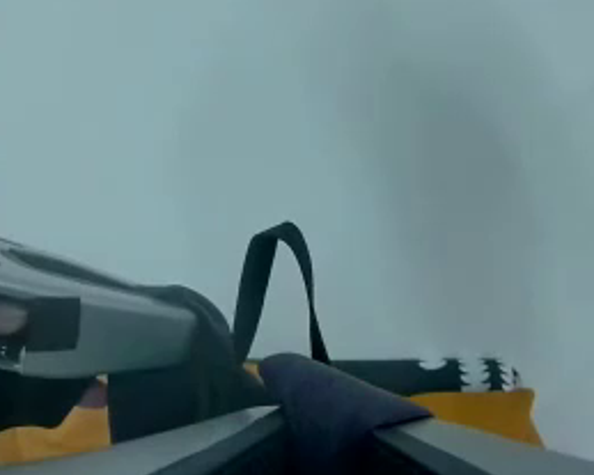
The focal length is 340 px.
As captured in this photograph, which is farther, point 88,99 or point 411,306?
point 88,99

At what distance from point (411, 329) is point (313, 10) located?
0.57 meters

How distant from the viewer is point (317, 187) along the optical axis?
0.57m

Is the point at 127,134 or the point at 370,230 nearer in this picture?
the point at 370,230

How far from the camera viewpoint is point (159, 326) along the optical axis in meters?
0.13

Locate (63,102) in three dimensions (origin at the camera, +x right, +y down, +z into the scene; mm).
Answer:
(-546, -308, 704)

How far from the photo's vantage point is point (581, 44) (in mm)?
392

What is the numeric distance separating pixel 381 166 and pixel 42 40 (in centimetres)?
86.6

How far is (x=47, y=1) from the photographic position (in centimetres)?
66.7

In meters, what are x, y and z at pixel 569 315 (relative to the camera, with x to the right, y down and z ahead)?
(0.461, 0.137, 0.484)

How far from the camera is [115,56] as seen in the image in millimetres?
634

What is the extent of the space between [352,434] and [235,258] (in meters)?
0.58

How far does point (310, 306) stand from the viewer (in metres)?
0.63

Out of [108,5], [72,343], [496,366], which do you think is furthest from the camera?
[108,5]

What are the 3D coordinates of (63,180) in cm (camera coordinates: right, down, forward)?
(-55.7, -13.3, 74.9)

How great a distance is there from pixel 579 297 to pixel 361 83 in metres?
0.51

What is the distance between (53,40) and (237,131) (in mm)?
564

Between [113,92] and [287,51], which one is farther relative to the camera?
[113,92]

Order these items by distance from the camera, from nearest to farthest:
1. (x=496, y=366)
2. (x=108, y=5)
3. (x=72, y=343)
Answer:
(x=72, y=343)
(x=496, y=366)
(x=108, y=5)

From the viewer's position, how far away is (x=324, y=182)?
56.8 cm

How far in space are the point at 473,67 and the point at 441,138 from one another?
12.2 cm

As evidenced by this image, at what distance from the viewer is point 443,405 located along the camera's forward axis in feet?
1.47

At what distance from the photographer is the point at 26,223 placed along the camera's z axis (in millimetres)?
833
